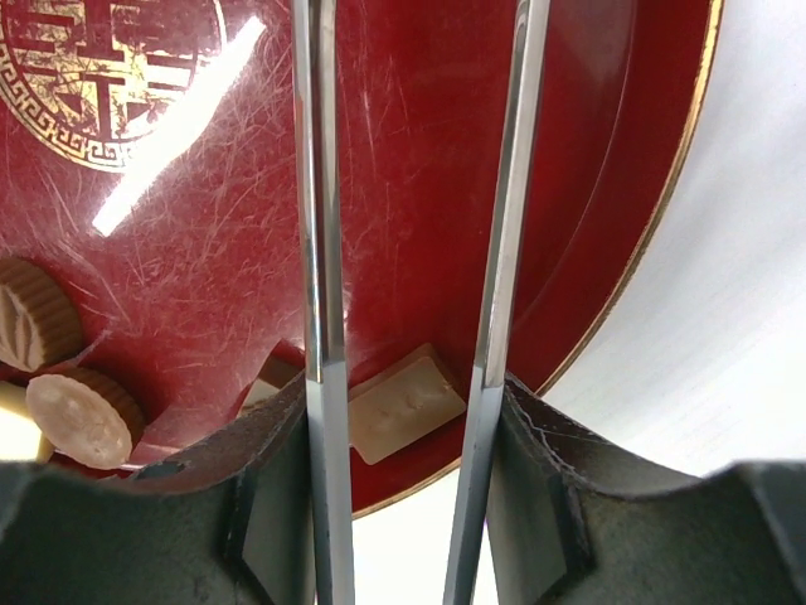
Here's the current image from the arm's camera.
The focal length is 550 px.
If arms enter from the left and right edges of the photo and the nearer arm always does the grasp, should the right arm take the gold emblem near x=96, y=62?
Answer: No.
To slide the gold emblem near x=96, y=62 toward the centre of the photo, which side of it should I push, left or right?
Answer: Left.
